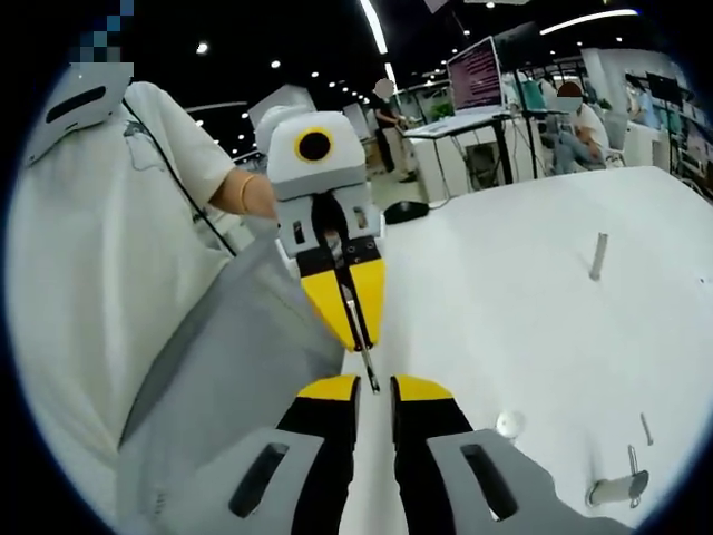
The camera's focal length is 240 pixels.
Query: Along the optical axis, what's the offset from the surface at (411, 246) to the surface at (340, 80)?
[A] 510.2 cm [B] 357.6 cm [C] 250.6 cm
Result: [B] 357.6 cm
Query: how far the surface at (340, 80) from the surface at (321, 175)
[A] 572.7 cm [B] 960.1 cm
Result: [A] 572.7 cm
Query: Which sits further from the lens, the surface at (547, 259) or the surface at (293, 268)?
[A] the surface at (293, 268) [B] the surface at (547, 259)
Result: [B] the surface at (547, 259)
Query: i need the depth for the surface at (534, 422)
[A] 12.7 cm [B] 6.7 cm
Result: [A] 12.7 cm
Query: I'd like the distance from the camera to the surface at (321, 175).
[A] 11.3 cm [B] 16.4 cm [C] 23.8 cm [D] 7.8 cm
Result: [B] 16.4 cm
Query: What depth does the camera see the surface at (372, 460) at?
[A] 15.5 cm [B] 30.3 cm
Result: [A] 15.5 cm
Query: Straight-line distance, the surface at (293, 268) to the surface at (534, 422)?
[A] 48.2 cm [B] 22.3 cm [C] 10.3 cm
Result: [B] 22.3 cm
